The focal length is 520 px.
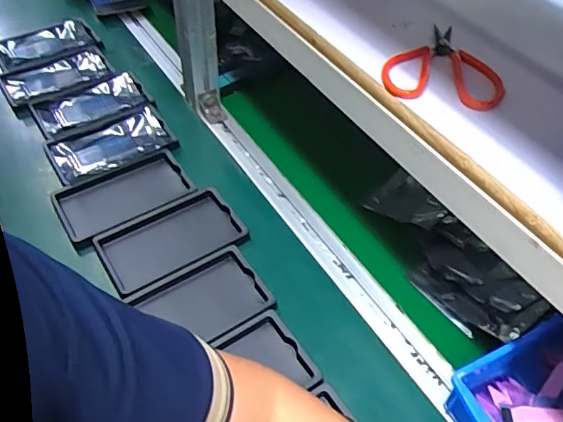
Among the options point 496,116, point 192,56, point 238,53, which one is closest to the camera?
point 496,116

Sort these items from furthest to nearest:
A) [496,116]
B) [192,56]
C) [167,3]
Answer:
[167,3], [192,56], [496,116]

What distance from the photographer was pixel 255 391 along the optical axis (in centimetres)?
35.4

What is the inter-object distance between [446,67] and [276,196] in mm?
277

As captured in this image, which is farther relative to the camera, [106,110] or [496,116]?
[106,110]

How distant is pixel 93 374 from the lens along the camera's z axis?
254 millimetres

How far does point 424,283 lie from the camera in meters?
0.59

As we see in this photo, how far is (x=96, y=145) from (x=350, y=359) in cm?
43.2

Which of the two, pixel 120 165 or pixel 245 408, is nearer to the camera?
pixel 245 408

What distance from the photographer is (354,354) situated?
1.737 feet

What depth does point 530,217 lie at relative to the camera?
14.50 inches

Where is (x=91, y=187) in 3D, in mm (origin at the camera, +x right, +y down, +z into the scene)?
(-238, -30, 654)

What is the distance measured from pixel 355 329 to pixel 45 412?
371 mm

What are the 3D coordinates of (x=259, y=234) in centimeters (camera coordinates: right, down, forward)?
(-2.7, 2.8, 62.9)

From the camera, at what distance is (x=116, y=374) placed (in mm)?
266

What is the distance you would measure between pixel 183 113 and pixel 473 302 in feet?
1.54

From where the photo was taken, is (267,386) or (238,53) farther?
(238,53)

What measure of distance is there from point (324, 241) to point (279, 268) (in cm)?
6.5

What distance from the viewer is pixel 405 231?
0.65 meters

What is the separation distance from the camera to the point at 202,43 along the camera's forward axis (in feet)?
2.25

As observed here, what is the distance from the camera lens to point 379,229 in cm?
67.5

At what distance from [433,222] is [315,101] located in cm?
23.4

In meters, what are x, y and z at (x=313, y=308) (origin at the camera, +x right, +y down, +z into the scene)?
(0.035, 0.106, 0.569)
